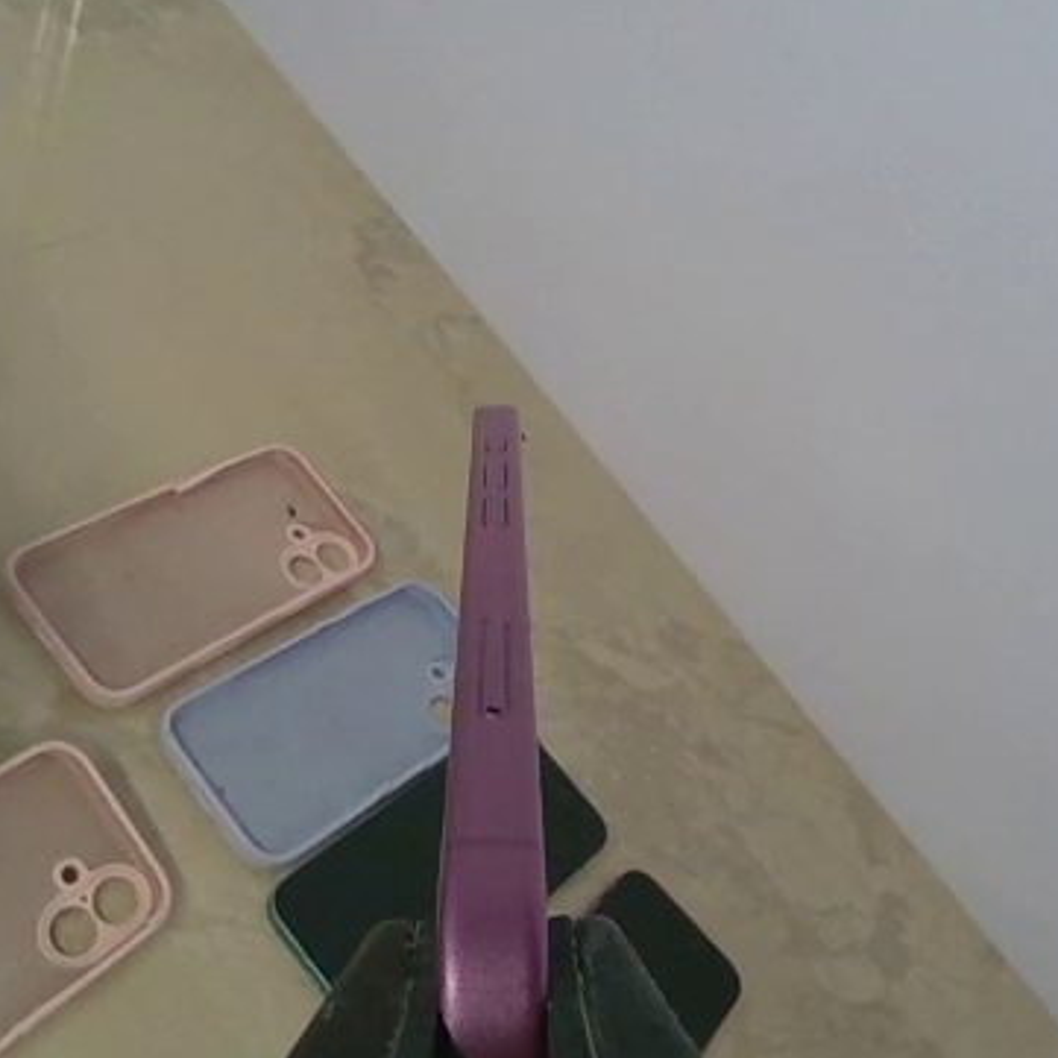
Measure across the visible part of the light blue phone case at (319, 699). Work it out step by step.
Physical size ≈ 7.7 cm
Opposite edges: (288, 642), (374, 802)
Size in the image = √((374 - 288)² + (802 - 642)²) = 182 px
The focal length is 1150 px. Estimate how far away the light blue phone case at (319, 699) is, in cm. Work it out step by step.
Distance = focal length × physical size / size in the image = 1150 × 7.7 / 182 = 48.7 cm
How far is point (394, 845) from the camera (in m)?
0.45
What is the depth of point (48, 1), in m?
0.65
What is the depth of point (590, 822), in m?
0.50
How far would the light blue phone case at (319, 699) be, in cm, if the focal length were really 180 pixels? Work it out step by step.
Distance = focal length × physical size / size in the image = 180 × 7.7 / 182 = 7.6 cm
